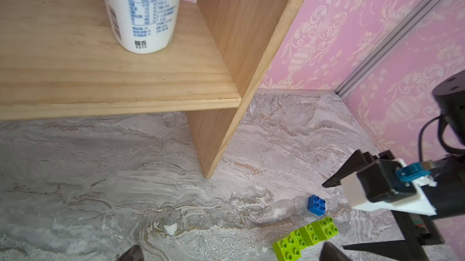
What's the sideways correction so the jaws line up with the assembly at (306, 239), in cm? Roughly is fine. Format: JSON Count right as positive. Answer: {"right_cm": 14}
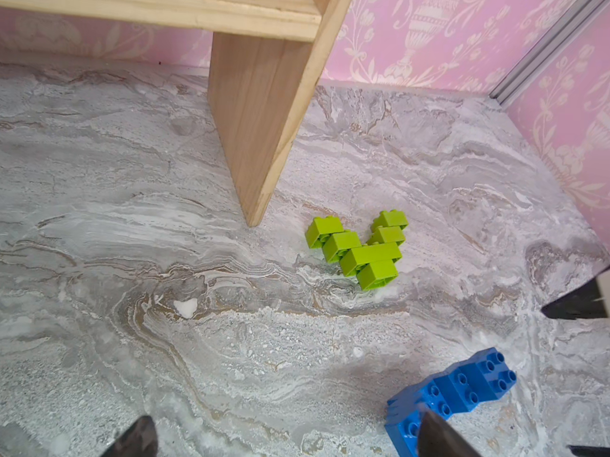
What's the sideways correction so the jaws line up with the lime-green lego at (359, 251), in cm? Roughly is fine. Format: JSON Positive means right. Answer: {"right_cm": 8}
